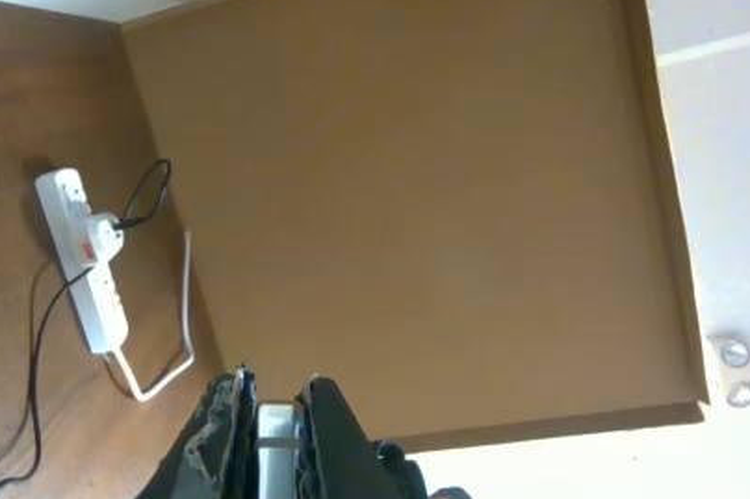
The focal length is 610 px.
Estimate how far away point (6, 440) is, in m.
0.497
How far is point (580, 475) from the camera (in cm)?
279.6
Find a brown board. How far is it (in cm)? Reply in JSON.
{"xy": [403, 101], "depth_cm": 95.9}
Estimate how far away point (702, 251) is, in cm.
250.8
